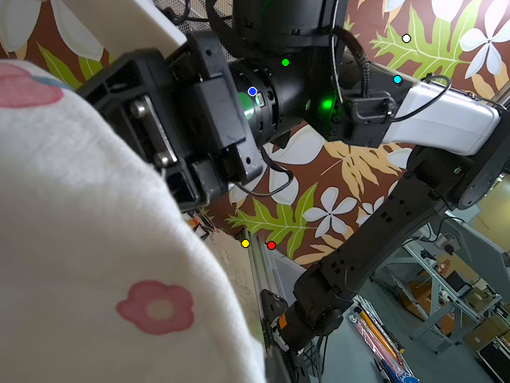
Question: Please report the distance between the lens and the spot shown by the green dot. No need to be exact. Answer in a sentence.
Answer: The spot shown by the green dot appears at a camera distance of 19 centimetres.

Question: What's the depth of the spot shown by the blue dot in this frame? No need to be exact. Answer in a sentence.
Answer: The spot shown by the blue dot is at a depth of 17 centimetres.

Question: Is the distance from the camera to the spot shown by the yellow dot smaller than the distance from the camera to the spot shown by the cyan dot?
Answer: no

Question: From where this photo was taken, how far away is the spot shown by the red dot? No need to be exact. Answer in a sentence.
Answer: The spot shown by the red dot lies at roughly 79 centimetres from the camera.

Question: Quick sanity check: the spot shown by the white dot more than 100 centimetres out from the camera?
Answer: no

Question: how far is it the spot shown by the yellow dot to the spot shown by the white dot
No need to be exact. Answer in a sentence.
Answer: The direct distance between the spot shown by the yellow dot and the spot shown by the white dot works out to 56 centimetres.

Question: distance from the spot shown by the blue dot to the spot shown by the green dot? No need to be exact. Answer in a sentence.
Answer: The vector from the spot shown by the blue dot to the spot shown by the green dot has a length of 4 centimetres.

